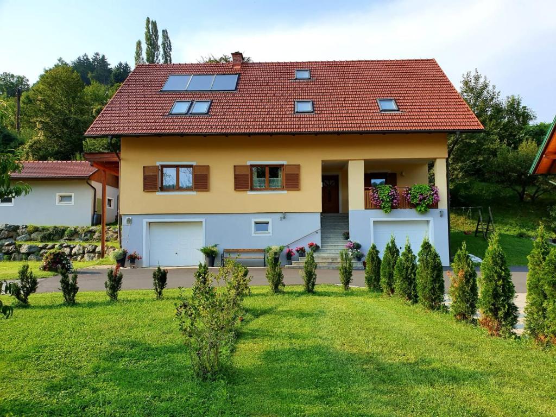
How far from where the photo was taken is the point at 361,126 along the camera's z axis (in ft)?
49.3

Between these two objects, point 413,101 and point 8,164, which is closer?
point 8,164

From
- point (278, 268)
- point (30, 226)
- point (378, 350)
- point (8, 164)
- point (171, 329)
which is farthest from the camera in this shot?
point (30, 226)

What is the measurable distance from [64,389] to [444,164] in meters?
15.5

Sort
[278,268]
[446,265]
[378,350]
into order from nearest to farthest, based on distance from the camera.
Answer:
[378,350], [278,268], [446,265]

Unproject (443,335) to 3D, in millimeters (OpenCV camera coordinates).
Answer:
(2476, 1893, 5340)

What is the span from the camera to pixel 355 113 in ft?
52.0

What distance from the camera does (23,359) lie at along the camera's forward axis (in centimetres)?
439

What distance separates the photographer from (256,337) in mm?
5254

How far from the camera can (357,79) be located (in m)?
18.3

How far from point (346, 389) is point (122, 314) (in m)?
4.66

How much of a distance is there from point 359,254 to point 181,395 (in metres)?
12.1

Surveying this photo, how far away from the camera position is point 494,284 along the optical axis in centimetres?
559

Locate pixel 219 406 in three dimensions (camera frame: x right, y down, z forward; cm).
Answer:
(-54, 182, 328)

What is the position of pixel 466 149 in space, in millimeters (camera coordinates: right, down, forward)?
(12899, -4027, 24453)

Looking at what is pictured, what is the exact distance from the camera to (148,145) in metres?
15.6

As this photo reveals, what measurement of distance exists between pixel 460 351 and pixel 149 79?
60.9 ft

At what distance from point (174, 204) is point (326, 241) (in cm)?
684

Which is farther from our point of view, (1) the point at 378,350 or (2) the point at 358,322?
(2) the point at 358,322

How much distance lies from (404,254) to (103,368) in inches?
245

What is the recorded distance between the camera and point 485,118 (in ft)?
85.6

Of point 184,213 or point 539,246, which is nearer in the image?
point 539,246

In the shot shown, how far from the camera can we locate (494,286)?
559 cm
